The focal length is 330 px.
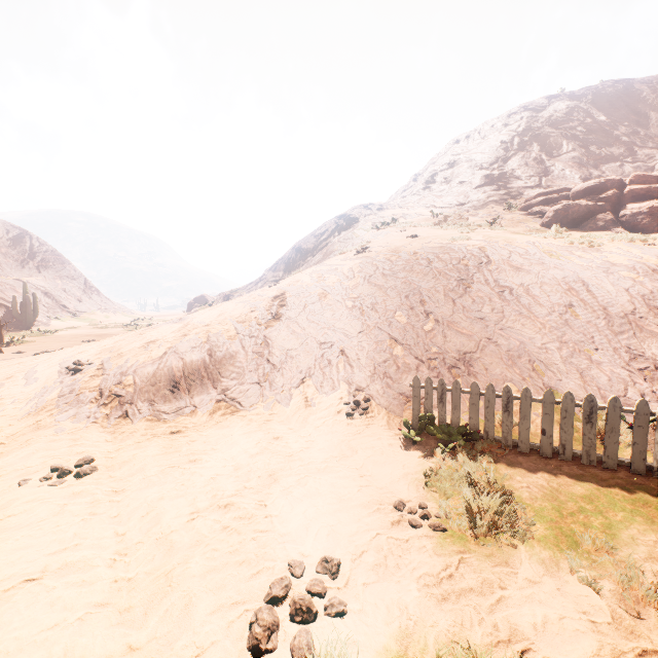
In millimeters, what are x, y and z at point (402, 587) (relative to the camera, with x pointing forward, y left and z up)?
(2746, -614, -2158)

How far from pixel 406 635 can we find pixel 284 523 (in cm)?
158

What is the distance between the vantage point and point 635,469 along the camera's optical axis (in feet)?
14.6

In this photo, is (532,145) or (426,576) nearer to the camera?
(426,576)

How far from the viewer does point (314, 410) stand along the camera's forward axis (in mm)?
6703

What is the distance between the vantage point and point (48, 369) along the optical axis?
7.84m

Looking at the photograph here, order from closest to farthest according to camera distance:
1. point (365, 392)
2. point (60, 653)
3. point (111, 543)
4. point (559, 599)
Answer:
1. point (60, 653)
2. point (559, 599)
3. point (111, 543)
4. point (365, 392)

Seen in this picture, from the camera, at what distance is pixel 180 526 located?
3514 mm

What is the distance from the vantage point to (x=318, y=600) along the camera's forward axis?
8.51 ft

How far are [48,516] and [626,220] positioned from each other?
65.3 ft

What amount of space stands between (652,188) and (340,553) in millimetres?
19361

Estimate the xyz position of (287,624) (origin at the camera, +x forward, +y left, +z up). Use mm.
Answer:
(2422, 307, -2176)

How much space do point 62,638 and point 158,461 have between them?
108 inches

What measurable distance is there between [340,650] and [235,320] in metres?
8.02

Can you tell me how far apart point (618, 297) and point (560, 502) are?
7.05 meters

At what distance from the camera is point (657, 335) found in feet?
24.4

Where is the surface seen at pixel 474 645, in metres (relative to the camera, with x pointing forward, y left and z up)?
(2.13, -0.94, -2.05)

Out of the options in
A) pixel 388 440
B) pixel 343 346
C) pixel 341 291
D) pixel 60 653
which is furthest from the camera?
pixel 341 291

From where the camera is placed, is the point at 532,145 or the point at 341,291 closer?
the point at 341,291

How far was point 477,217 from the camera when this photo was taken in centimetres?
2058

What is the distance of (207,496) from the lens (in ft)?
13.4

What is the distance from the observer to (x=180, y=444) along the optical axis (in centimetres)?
553

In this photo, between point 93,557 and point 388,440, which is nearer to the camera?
point 93,557
